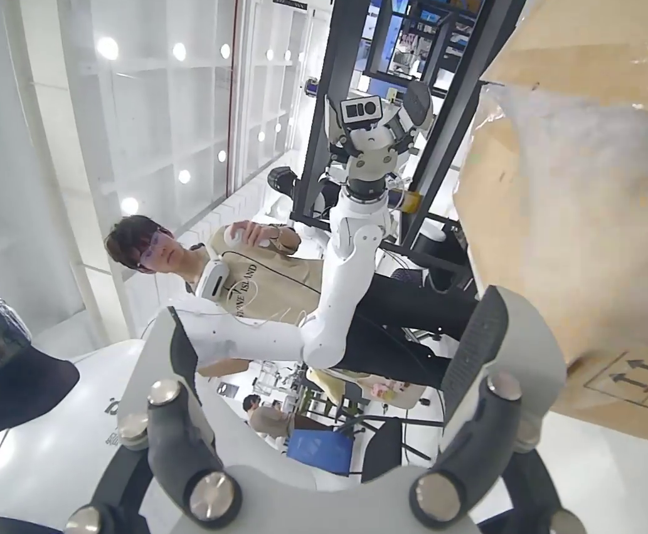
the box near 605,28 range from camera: 14.4 cm
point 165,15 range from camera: 347.5 cm
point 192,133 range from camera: 452.8 cm
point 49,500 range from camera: 31.7 cm
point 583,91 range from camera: 14.0 cm
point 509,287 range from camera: 18.4 cm
